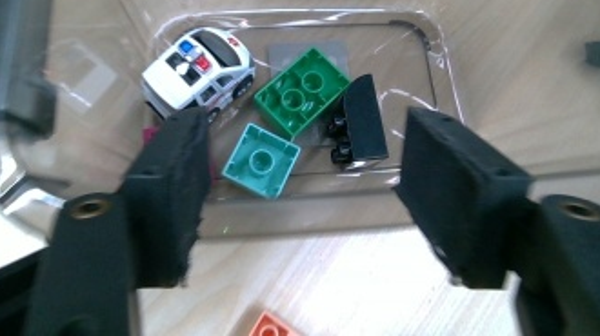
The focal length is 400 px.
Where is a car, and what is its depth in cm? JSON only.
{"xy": [199, 75], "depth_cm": 20.7}
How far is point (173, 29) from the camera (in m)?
0.257
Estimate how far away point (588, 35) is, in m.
0.282
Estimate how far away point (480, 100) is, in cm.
26.1
